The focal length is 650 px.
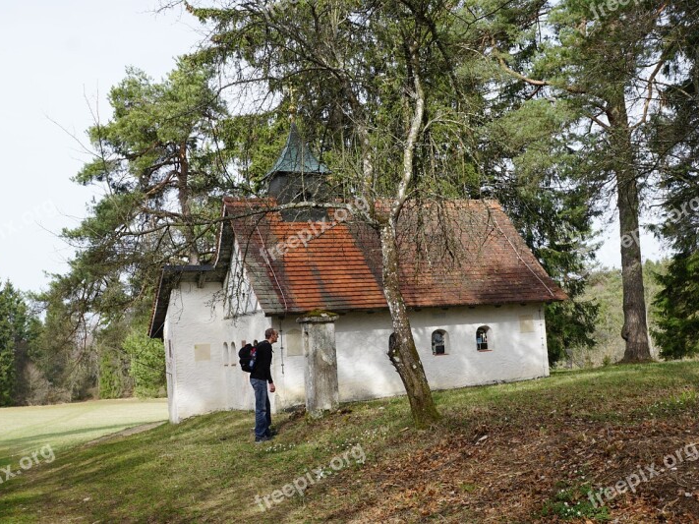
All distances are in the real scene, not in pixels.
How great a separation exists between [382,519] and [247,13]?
8.03m

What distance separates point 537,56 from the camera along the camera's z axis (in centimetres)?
2352

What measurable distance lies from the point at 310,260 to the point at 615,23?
10.8m

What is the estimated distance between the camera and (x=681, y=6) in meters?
12.0

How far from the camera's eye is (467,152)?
1084 cm

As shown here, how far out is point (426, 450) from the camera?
916cm

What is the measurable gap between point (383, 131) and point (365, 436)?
17.1ft

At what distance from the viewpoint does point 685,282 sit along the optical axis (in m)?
28.3

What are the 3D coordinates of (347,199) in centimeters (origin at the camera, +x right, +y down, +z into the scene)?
(-4, -111, 1142)

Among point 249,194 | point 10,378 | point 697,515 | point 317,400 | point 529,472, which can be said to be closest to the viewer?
point 697,515

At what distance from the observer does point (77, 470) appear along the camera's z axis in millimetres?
15075

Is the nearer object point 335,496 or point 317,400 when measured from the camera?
point 335,496

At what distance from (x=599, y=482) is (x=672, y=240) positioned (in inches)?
451

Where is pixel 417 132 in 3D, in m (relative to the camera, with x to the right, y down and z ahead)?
(1.15, -2.21, 11.10)

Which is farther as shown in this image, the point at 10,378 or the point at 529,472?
the point at 10,378

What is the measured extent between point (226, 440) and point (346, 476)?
6001 mm

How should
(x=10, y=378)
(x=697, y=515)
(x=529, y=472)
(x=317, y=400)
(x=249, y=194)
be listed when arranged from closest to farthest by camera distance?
(x=697, y=515), (x=529, y=472), (x=249, y=194), (x=317, y=400), (x=10, y=378)

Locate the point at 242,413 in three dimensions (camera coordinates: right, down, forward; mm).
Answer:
(-3080, 4347, 18581)

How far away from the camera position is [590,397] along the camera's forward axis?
12575 mm

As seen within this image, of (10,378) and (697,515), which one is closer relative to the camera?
(697,515)

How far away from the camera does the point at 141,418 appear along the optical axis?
119 ft

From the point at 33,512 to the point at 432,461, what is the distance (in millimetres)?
6564

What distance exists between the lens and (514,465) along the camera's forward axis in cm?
745
